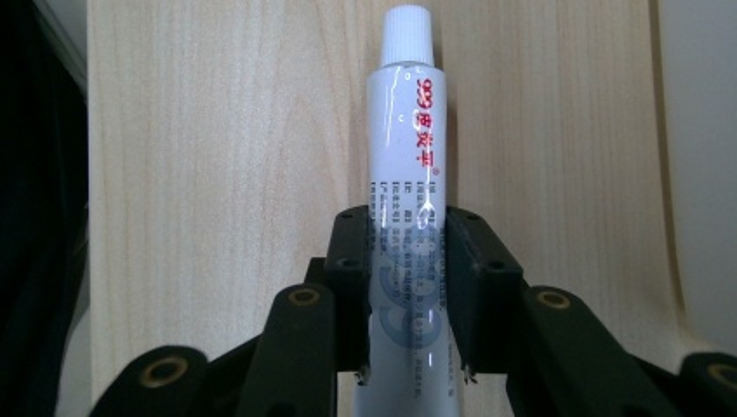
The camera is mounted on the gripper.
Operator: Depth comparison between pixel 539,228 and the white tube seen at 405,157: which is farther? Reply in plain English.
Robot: Between pixel 539,228 and the white tube seen at 405,157, the one lying at greater depth is pixel 539,228.
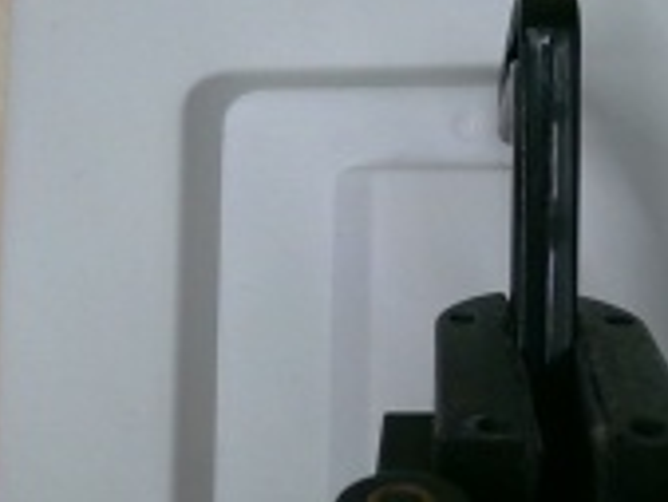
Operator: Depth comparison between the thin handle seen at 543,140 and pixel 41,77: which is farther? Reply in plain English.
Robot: Between the thin handle seen at 543,140 and pixel 41,77, the one lying at greater depth is pixel 41,77.
